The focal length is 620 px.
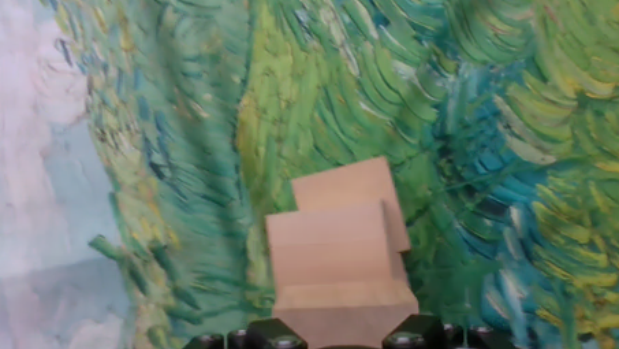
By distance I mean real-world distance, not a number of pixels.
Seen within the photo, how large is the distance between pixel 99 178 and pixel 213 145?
0.086 meters

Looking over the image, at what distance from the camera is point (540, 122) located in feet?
1.357

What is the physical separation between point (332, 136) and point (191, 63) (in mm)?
112

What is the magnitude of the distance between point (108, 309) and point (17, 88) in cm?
17.2

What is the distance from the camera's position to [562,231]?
0.407 metres

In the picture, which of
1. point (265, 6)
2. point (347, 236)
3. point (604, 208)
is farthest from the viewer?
point (265, 6)

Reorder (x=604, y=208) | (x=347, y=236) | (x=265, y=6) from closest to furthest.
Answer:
(x=347, y=236), (x=604, y=208), (x=265, y=6)

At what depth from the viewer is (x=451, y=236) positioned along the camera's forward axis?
41.7cm

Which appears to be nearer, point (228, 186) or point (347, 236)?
point (347, 236)

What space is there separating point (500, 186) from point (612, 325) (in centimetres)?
11.6

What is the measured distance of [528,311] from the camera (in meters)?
0.408

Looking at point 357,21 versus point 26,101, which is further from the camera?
point 26,101

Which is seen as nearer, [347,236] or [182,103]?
[347,236]

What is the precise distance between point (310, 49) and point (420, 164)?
112 mm

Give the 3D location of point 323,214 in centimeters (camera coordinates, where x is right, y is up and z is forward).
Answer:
(0.7, -2.0, 31.3)

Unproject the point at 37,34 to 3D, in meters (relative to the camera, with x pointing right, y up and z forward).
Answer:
(-0.196, 0.101, 0.462)

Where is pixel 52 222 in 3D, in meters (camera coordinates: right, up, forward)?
(-0.180, -0.033, 0.453)

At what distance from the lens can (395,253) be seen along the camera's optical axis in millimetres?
337

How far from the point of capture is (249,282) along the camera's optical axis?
0.430m

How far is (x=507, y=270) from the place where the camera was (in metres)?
0.411

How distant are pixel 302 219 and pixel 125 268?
0.604ft

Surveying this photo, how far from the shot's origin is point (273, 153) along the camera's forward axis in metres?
0.435

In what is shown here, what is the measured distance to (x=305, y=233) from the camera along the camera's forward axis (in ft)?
1.031
